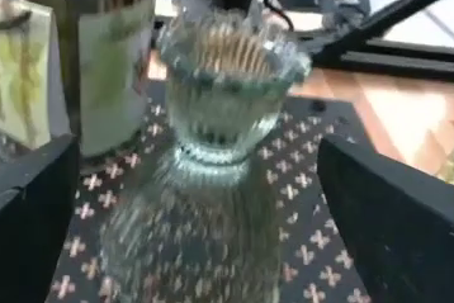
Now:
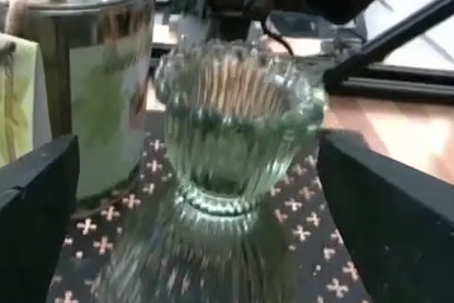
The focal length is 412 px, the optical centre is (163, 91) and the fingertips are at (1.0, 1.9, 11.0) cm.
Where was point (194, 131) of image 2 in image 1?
[191, 90]
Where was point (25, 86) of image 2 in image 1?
[40, 50]
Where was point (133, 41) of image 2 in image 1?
[137, 11]
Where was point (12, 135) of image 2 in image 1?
[27, 95]
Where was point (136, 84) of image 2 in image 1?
[139, 51]
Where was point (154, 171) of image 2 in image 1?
[154, 134]
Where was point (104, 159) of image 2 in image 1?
[109, 120]
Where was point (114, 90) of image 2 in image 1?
[119, 56]
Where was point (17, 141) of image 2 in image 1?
[31, 100]
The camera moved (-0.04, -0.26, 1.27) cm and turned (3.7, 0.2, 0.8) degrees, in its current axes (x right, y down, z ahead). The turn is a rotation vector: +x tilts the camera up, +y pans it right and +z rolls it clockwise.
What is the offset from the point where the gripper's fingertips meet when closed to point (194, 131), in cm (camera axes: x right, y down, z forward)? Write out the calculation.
Same point in image 1: (191, 90)
Lens distortion: small
Corrected for the turn = (191, 90) rotated by (-3.7, -0.2, -0.8) degrees = (190, 116)
Disparity in y = 116 - 131 = -15 px
Pixels from centre = 116 - 91 = 25 px
Depth = (focal length · move down - pixels from centre · move ahead) / disparity = (412 · (-0.26) - 25 · 1.27) / (-15) = (-107.12 - 31.75) / (-15) = -138.87 / (-15) = 9.3 cm
Right of the camera = (x - centre x) · depth / focal length = (194 - 163) · 9.3 / 412 = 0.7 cm
Down from the camera = (y - centre y) · depth / focal length = (131 - 91) · 9.3 / 412 = 0.9 cm
From the fingertips = (right, down, depth) - fingertips = (0.7, 0.9, 9.3) - (1.0, 1.9, 11.0) = (-0.3, -1.0, -1.7) cm
If I closed now, would that point be between the fingertips? maybe
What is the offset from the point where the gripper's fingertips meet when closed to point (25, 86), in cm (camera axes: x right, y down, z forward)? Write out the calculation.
Same point in image 1: (40, 50)
Lens distortion: small, but the parallax is too slight for a reliable depth
Estimated depth ≈ 12.0 cm
Right of the camera = (x - centre x) · depth / focal length = (25 - 163) · 12.0 / 412 = -4.0 cm
Down from the camera = (y - centre y) · depth / focal length = (86 - 91) · 12.0 / 412 = -0.1 cm
From the fingertips = (right, down, depth) - fingertips = (-4.0, -0.1, 12.0) - (1.0, 1.9, 11.0) = (-5.0, -2.0, 1.0) cm
If I closed now, would that point be between the fingertips? no
